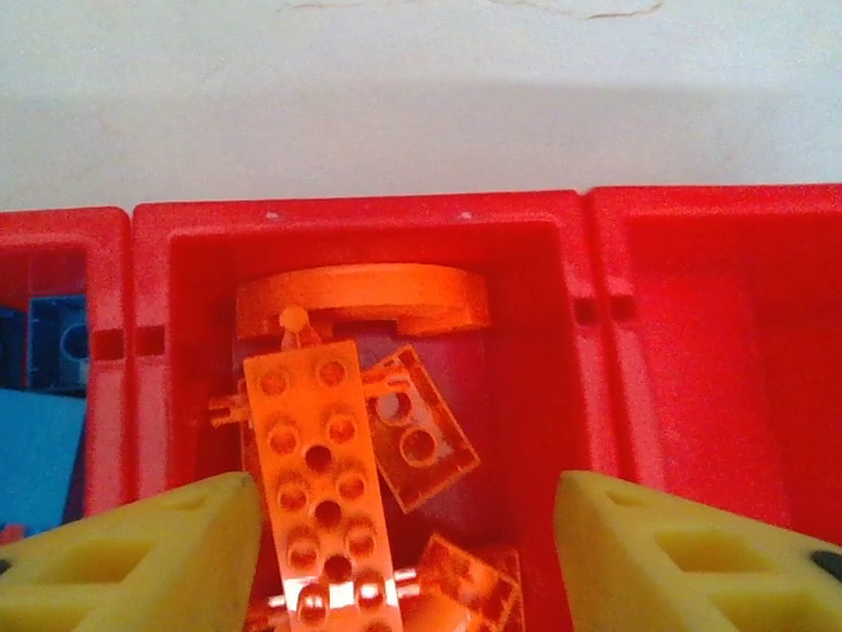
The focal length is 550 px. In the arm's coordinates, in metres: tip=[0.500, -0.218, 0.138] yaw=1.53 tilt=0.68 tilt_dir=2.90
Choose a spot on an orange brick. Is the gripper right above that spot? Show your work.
Orange brick: at (305, 391)
Going straight down, the gripper lands at: (368, 465)
Gap right in the image ≈ -0.019 m
Gap up in the image ≈ 0.021 m
Image right, in the arm's axes = (cos(yaw), sin(yaw)) = (cos(1.53), sin(1.53)) = (0.041, 0.999)
Image up, in the arm's axes = (-sin(yaw), cos(yaw)) = (-0.999, 0.041)
Move = gap right * image right + gap up * image up = -0.019 * (0.041, 0.999) + 0.021 * (-0.999, 0.041) = (-0.022, -0.018) m
Goal = tip + move = (0.500, -0.218) + (-0.022, -0.018) = (0.478, -0.236) m
Length of the move = sqrt((-0.022)^2 + (-0.018)^2) = 0.028 m
Lined up (within 0.02 m)? 0.028 >= 0.02, so no
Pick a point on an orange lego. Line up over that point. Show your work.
Orange lego: at (429, 298)
Going straight down, the gripper lands at: (368, 465)
Gap right in the image ≈ 0.020 m
Gap up in the image ≈ 0.051 m
Image right, in the arm's axes = (cos(yaw), sin(yaw)) = (cos(1.53), sin(1.53)) = (0.041, 0.999)
Image up, in the arm's axes = (-sin(yaw), cos(yaw)) = (-0.999, 0.041)
Move = gap right * image right + gap up * image up = 0.020 * (0.041, 0.999) + 0.051 * (-0.999, 0.041) = (-0.050, 0.022) m
Goal = tip + move = (0.500, -0.218) + (-0.050, 0.022) = (0.450, -0.196) m
Length of the move = sqrt((-0.050)^2 + 0.022^2) = 0.055 m
Lined up to begin with (within 0.02 m)? 0.055 >= 0.02, so no
